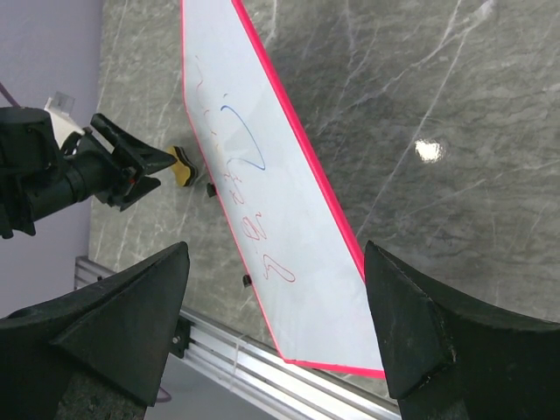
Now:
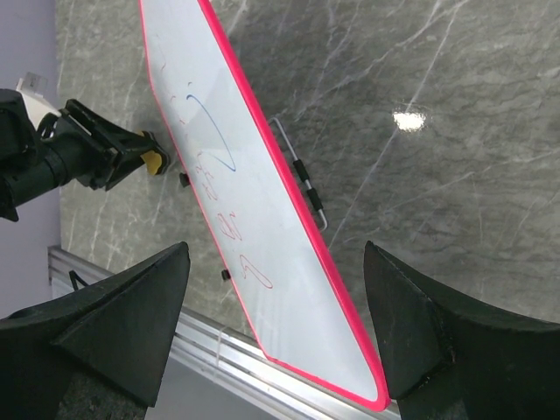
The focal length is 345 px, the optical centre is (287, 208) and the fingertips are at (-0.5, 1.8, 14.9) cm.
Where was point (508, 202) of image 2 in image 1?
[520, 207]
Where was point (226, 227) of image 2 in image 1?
[250, 230]
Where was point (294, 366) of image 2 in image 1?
[313, 361]
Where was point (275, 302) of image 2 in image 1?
[296, 298]
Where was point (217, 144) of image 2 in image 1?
[248, 147]
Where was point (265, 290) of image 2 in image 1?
[287, 285]
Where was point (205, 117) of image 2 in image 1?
[238, 124]
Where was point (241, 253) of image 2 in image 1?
[264, 253]
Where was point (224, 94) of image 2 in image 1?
[259, 98]
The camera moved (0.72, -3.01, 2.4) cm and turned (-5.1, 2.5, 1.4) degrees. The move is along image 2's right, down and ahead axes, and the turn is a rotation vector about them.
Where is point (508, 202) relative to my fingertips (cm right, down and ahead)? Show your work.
In image 1: (520, 207)
Lens distortion: small
Corrected for the turn = (520, 207) rotated by (5.1, -2.5, -1.4) degrees = (499, 171)
Disparity in y = 171 − 202 = -31 px
Pixels from centre = 171 − 208 = -37 px
Depth = (focal length × move down − pixels from centre × move ahead) ÷ disparity = (345 × (-3.01) − (-37) × 2.4) ÷ (-31) = (-1038.45 − (-88.8)) ÷ (-31) = -949.65 ÷ (-31) = 30.6 cm
Right of the camera ≈ 19.9 cm
Down from the camera ≈ -0.5 cm
Offset = (right, down, depth) − fingertips = (19.9, -0.5, 30.6) − (-0.5, 1.8, 14.9) = (20.4, -2.3, 15.7) cm
If I closed now, would that point be between the fingertips? no
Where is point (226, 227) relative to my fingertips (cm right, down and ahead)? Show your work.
In image 1: (250, 230)
Lens distortion: small
Corrected for the turn = (250, 230) rotated by (5.1, -2.5, -1.4) degrees = (235, 200)
Disparity in y = 200 − 227 = -27 px
Pixels from centre = 200 − 208 = -8 px
Depth = (focal length × move down − pixels from centre × move ahead) ÷ disparity = (345 × (-3.01) − (-8) × 2.4) ÷ (-27) = (-1038.45 − (-19.2)) ÷ (-27) = -1019.25 ÷ (-27) = 37.8 cm
Right of the camera = (x − centre x) × depth ÷ focal length = (226 − 287) × 37.8 ÷ 345 = -6.7 cm
Down from the camera = (y − centre y) × depth ÷ focal length = (227 − 208) × 37.8 ÷ 345 = 2.1 cm
Offset = (right, down, depth) − fingertips = (-6.7, 2.1, 37.8) − (-0.5, 1.8, 14.9) = (-6.2, 0.3, 22.9) cm
If I closed now, would that point be between the fingertips? no
